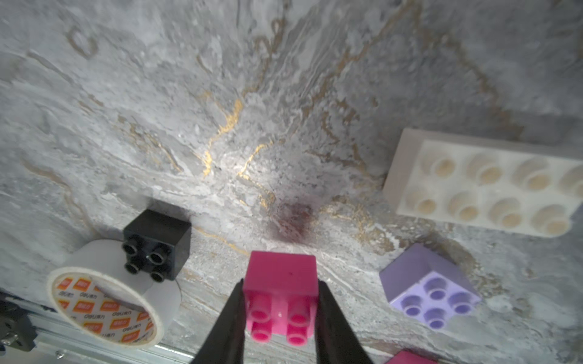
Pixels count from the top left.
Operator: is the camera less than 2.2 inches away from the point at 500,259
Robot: No
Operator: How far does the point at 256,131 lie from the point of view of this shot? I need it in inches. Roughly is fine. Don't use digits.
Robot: Four inches
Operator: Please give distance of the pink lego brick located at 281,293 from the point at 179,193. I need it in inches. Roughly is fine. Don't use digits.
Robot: Three inches
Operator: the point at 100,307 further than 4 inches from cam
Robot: Yes
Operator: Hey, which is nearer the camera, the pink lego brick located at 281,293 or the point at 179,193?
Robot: The pink lego brick located at 281,293
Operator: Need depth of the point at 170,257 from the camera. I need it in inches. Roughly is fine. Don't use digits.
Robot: Five inches
